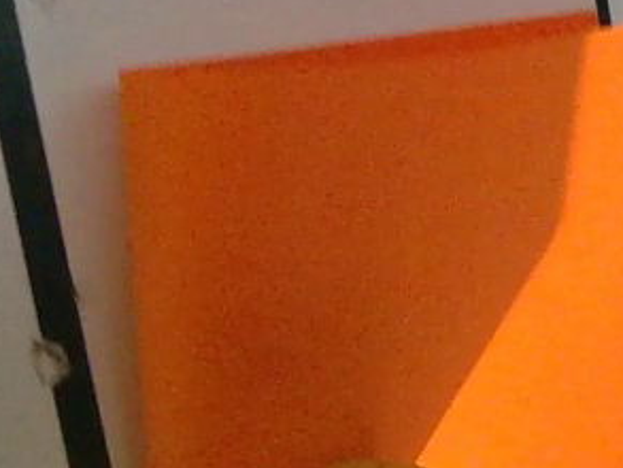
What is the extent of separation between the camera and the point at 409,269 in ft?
0.316

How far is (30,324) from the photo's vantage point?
0.077m

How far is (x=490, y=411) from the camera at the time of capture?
0.348 ft

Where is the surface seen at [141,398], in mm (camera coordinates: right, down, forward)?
(-16, 16, 84)

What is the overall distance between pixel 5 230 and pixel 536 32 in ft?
0.271

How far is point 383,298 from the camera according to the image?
3.72 inches

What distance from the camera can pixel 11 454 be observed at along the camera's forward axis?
0.076 m

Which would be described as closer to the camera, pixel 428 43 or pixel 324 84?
pixel 324 84

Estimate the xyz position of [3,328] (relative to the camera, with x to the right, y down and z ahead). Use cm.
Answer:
(-2.7, 0.8, 7.6)

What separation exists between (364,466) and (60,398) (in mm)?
32

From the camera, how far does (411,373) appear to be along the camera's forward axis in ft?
0.320

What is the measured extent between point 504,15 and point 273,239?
57 millimetres

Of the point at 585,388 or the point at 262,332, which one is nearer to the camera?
the point at 262,332

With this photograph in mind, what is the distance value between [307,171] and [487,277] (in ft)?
0.100

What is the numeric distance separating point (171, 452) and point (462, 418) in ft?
0.125

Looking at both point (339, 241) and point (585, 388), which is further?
point (585, 388)

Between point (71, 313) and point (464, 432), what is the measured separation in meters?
0.051

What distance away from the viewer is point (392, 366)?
96 mm

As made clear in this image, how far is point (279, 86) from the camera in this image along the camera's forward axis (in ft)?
0.279

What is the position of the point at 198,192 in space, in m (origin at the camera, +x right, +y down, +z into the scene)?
(-0.011, -0.004, 0.081)

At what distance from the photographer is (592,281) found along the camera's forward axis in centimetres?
11.7
